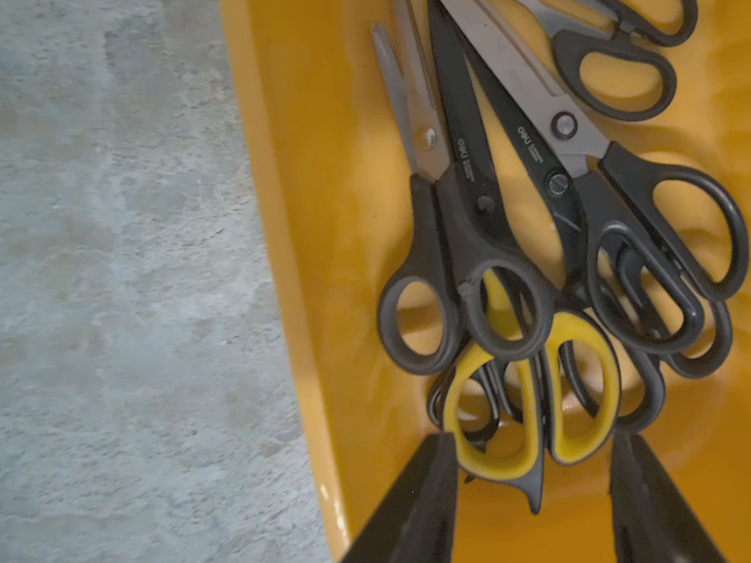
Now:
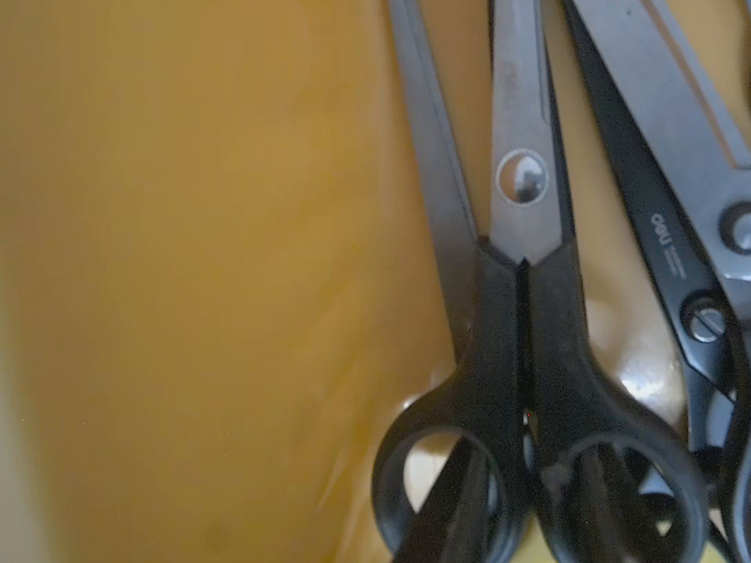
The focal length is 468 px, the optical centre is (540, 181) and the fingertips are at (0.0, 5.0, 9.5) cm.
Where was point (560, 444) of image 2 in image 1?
[466, 272]
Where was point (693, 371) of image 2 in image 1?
[564, 226]
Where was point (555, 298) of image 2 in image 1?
[449, 193]
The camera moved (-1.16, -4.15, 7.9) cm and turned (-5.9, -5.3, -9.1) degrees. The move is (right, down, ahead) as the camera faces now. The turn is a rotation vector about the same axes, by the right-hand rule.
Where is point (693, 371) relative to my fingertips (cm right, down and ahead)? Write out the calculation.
Match in image 1: (564, 226)
Lens distortion: small
With the camera's turn undone = (564, 226) rotated by (5.9, 5.3, 9.1) degrees = (604, 185)
Shift in y = 185 - 371 = -186 px
Pixels from centre = 185 - 181 = 4 px
Depth = (focal length * move down - pixels from centre * move ahead) / shift = (468 * (-4.15) - 4 * 7.9) / (-186) = (-1942.2 - 31.6) / (-186) = -1973.8 / (-186) = 10.6 cm
Right of the camera ~ 3.5 cm
Down from the camera ~ 4.0 cm
From the fingertips = (right, down, depth) - fingertips = (3.5, 4.0, 10.6) - (0.0, 5.0, 9.5) = (3.5, -1.0, 1.1) cm
Between the fingers? maybe
